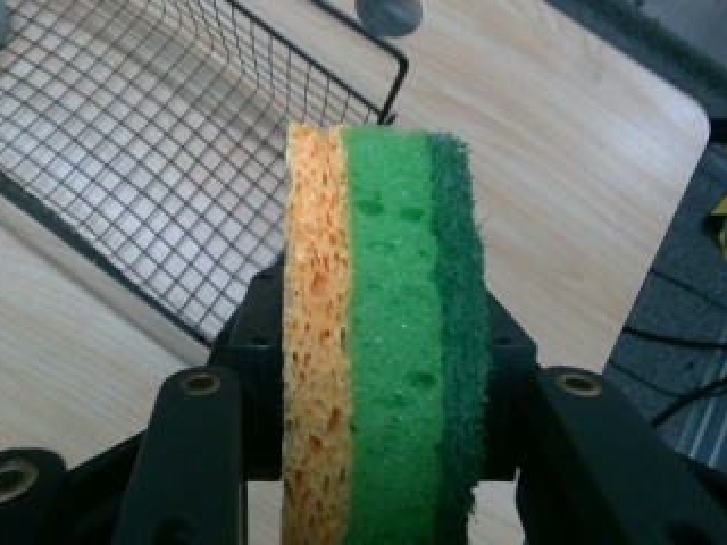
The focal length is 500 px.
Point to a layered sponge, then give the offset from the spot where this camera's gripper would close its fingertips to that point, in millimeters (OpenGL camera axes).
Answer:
(385, 330), offset (4, -1, 49)

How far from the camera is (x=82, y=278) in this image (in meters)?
0.268

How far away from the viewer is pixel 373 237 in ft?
0.218

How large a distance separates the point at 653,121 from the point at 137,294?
0.377 meters

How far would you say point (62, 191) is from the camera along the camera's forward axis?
0.274 meters

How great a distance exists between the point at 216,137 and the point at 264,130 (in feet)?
0.100

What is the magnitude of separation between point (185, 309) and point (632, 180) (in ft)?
1.033

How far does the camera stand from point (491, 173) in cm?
33.9

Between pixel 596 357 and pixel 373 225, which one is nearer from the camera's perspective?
pixel 373 225

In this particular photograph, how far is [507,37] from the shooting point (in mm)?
370

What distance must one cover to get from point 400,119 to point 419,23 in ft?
0.270

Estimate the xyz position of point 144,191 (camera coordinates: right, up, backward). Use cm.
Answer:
(-13.1, 4.8, -28.5)

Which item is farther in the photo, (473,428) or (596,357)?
(596,357)

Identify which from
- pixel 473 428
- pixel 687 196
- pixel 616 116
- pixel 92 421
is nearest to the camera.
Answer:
pixel 473 428

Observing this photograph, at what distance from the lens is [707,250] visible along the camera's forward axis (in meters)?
1.119

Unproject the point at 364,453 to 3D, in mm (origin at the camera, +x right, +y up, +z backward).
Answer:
(0, -23, -62)

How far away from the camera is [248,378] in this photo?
75mm

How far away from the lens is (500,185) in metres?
0.339
